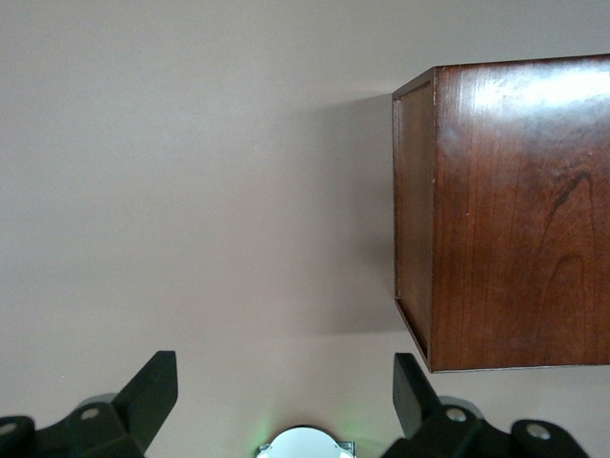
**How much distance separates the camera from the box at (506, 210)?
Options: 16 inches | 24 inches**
16 inches

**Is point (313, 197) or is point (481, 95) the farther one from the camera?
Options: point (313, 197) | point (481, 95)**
point (313, 197)

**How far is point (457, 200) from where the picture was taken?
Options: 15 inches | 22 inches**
15 inches

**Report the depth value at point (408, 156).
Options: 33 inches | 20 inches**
20 inches

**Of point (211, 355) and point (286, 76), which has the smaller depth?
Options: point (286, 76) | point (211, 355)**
point (286, 76)

